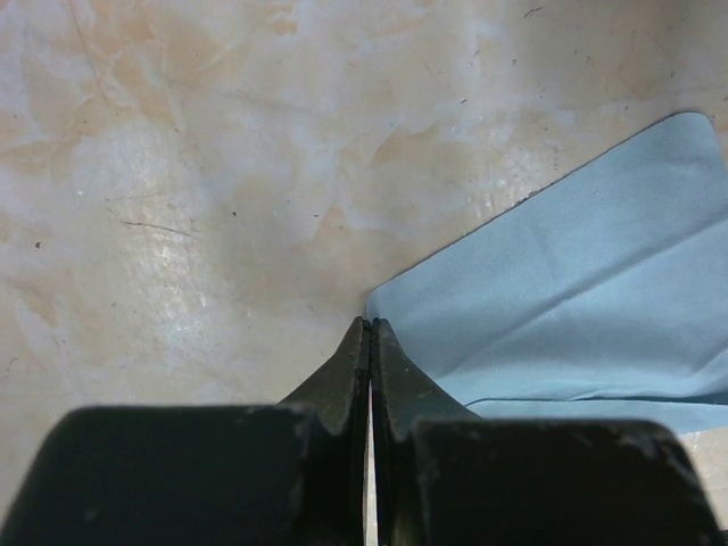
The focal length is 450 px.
depth of the light blue cloth @ [569, 284]
Use cm. 15.4 cm
Roughly how far is the light blue cloth @ [569, 284] from point [626, 338] in the actual scene, in cm? 3.2 cm
How far does point [626, 338] lie from the point of view of this shot, in cm? 16.0 cm
